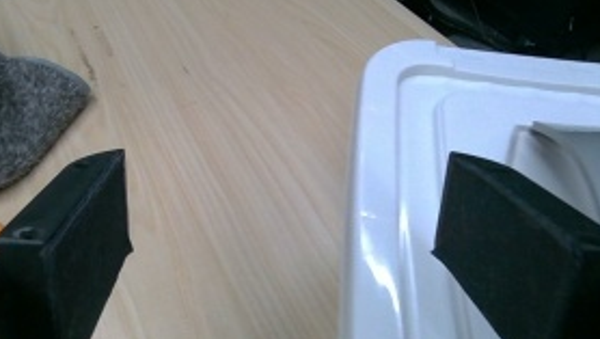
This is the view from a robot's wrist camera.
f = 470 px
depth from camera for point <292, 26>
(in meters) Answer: That's 0.485 meters.
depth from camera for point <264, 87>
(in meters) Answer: That's 0.421 meters.
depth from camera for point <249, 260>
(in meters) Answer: That's 0.311 meters.
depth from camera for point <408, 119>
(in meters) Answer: That's 0.224 meters.
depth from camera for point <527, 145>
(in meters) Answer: That's 0.214 meters.
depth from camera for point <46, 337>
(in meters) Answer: That's 0.065 meters.
